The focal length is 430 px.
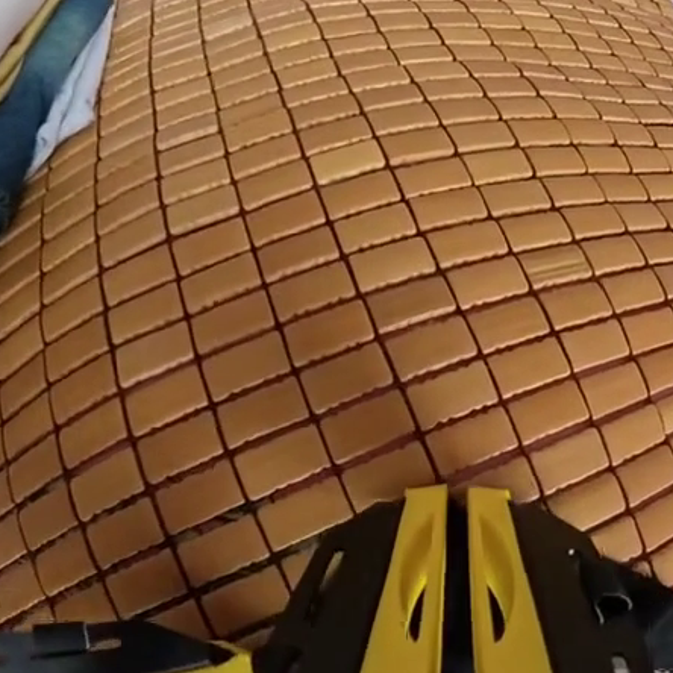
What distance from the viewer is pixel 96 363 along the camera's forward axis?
0.23 metres

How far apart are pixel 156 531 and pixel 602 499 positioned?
0.23 metres

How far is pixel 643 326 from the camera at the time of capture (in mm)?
220

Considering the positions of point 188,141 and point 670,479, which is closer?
point 670,479

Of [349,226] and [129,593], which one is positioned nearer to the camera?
[129,593]

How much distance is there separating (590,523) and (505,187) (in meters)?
0.21

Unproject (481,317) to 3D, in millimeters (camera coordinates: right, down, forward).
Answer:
(76, -13, 225)

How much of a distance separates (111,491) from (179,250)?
137mm

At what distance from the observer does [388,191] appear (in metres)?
0.26

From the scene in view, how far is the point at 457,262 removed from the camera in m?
0.24

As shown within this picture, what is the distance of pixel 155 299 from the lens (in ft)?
0.80

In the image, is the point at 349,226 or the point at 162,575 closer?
the point at 162,575

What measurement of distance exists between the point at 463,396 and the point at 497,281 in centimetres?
7.2

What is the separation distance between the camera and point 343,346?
225 millimetres

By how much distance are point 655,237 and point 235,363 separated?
27.9 cm

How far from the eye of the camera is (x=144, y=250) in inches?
10.20

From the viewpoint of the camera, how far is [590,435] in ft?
0.64

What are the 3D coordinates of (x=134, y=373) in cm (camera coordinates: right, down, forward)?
(-11.0, 1.3, 22.8)

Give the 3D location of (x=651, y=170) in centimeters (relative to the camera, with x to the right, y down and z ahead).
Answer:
(22.6, -15.1, 27.5)

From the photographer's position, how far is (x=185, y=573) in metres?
0.19

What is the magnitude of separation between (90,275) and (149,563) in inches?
6.81
